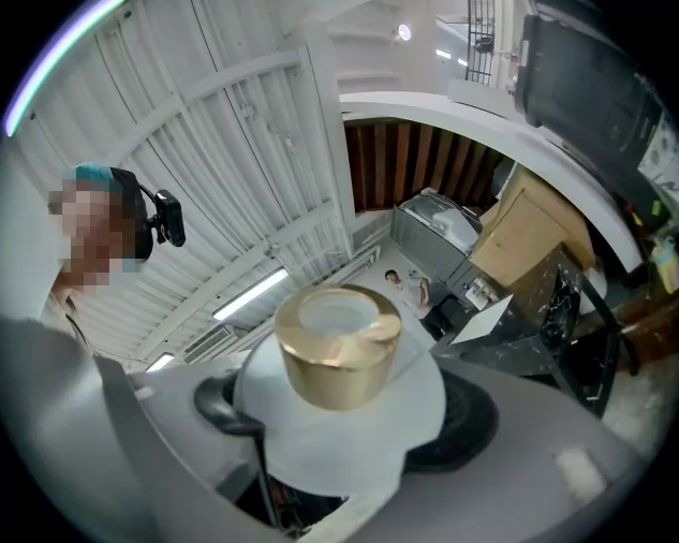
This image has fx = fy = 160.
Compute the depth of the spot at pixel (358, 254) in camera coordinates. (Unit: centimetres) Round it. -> I'd estimate 316 centimetres.
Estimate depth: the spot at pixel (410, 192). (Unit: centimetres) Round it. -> Around 222 centimetres.
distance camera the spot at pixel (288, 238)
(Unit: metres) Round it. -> Estimated at 2.01 metres.
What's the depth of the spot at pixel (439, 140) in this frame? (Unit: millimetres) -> It's about 1516 millimetres away.
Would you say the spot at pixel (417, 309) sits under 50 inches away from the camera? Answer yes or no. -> No
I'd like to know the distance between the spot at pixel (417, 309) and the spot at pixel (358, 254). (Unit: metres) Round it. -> It's about 1.52 metres.
